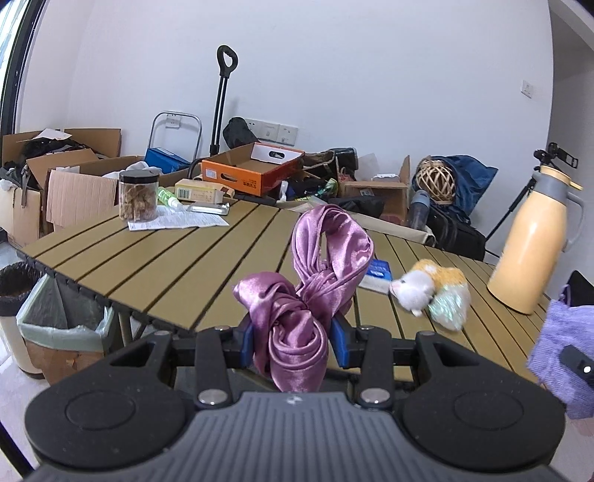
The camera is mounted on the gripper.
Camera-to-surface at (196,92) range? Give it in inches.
46.0in.
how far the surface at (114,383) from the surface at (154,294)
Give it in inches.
10.9in.
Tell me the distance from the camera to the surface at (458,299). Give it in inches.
13.3in.
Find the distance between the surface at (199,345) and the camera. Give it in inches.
3.4in.
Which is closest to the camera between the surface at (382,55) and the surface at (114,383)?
The surface at (114,383).
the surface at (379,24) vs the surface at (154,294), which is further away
The surface at (379,24).
